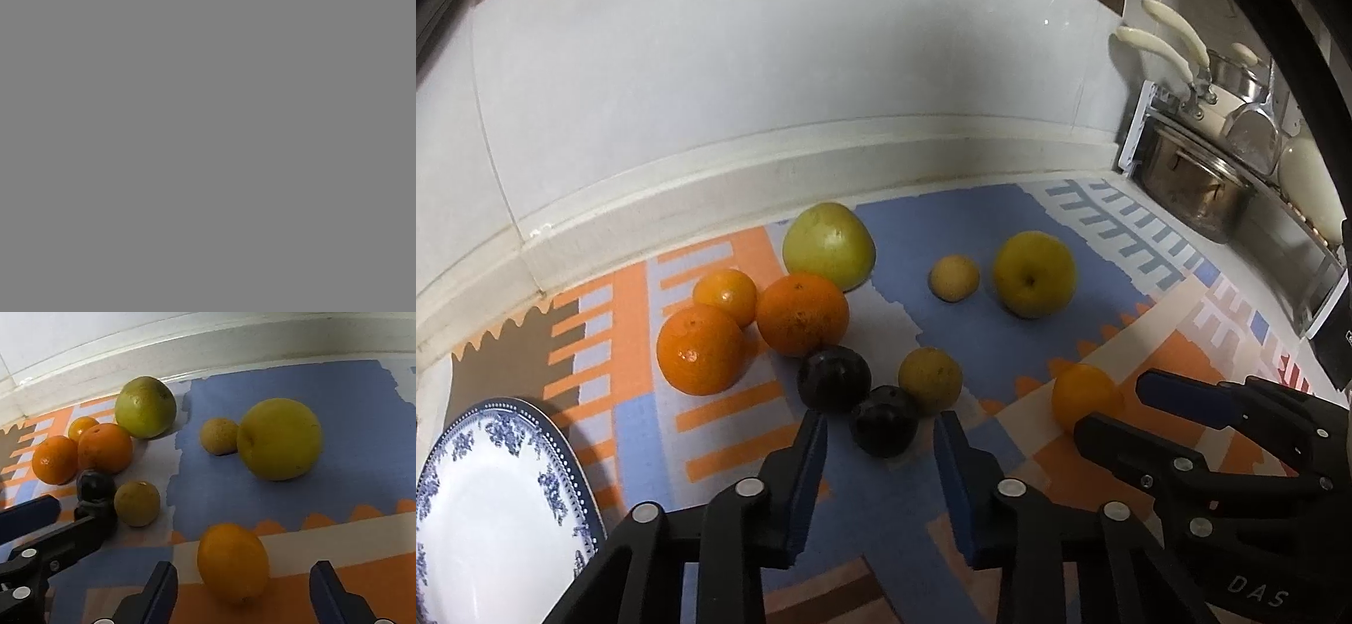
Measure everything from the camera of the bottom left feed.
Does the lone orange near (234, 561) stretch wider than 1.6 centimetres? True or false? Answer: true
Estimate the true distance between the mat near (338, 402) and the lone orange near (234, 561). Answer in a sentence. Answer: The distance is about 17 centimetres.
